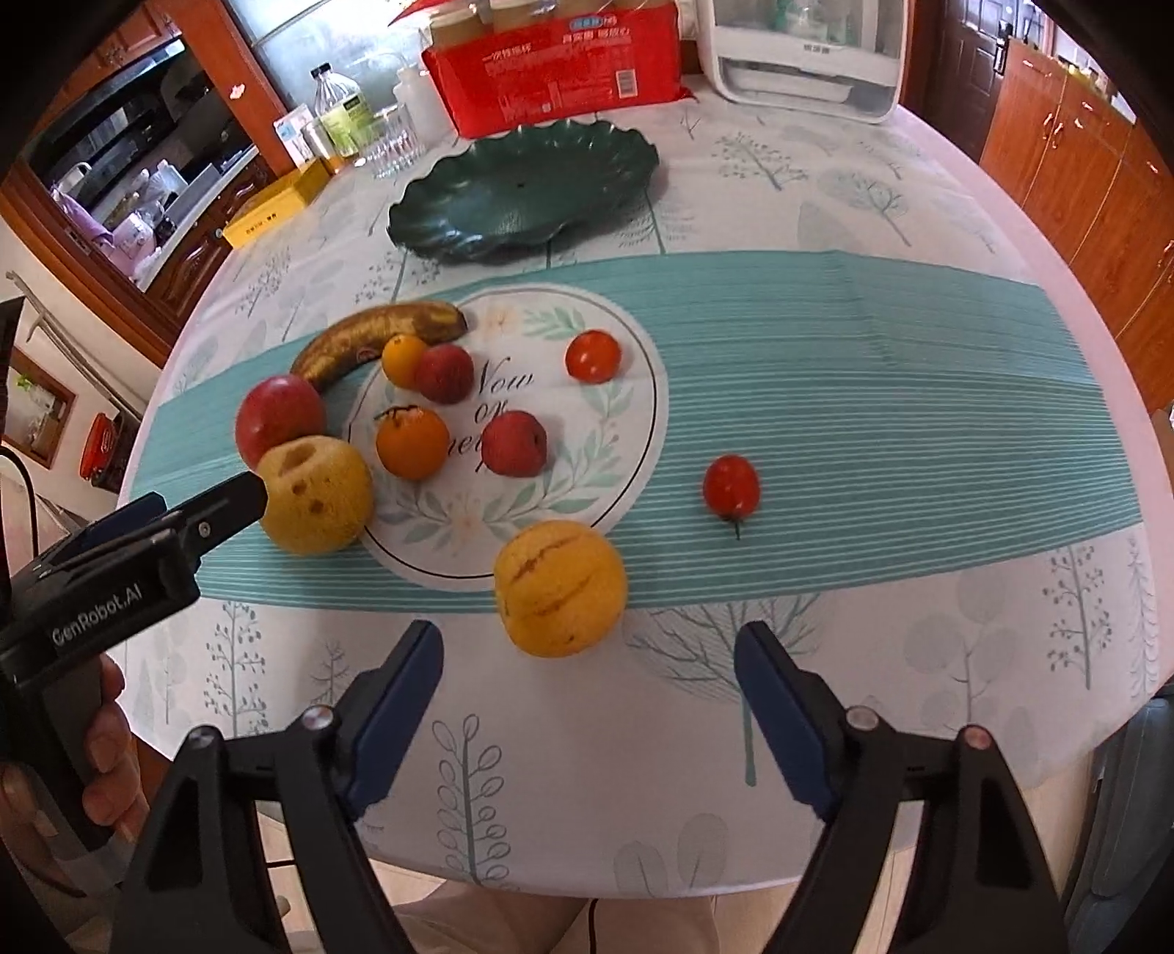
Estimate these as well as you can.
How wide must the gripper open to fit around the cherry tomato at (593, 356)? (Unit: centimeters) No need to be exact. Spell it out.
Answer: Three centimetres
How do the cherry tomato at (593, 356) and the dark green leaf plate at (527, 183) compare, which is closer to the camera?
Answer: The cherry tomato
